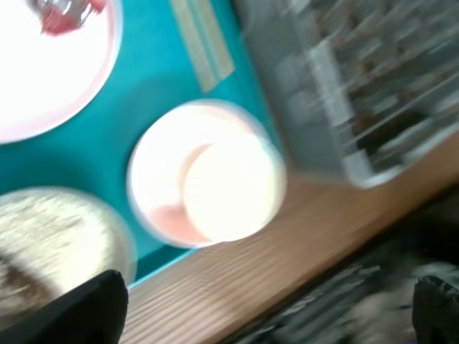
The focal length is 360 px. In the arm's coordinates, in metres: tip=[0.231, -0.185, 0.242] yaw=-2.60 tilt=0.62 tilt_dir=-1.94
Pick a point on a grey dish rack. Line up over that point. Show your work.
Grey dish rack: at (388, 46)
Going straight down, the gripper lands at: (138, 184)
Gap right in the picture ≈ 0.287 m
Gap up in the picture ≈ 0.145 m
Picture right, in the arm's axes = (cos(yaw), sin(yaw)) = (cos(-2.60), sin(-2.60)) = (-0.857, -0.516)
Picture up, in the arm's axes = (-sin(yaw), cos(yaw)) = (0.516, -0.857)
Move = gap right × picture right + gap up × picture up = 0.287 × (-0.857, -0.516) + 0.145 × (0.516, -0.857) = (-0.171, -0.272) m
Goal = tip + move = (0.231, -0.185) + (-0.171, -0.272) = (0.060, -0.457) m
Distance to move = √((-0.171)² + (-0.272)²) = 0.321 m
Lined up before moving (within 0.02 m)? 0.321 ≥ 0.02, so no
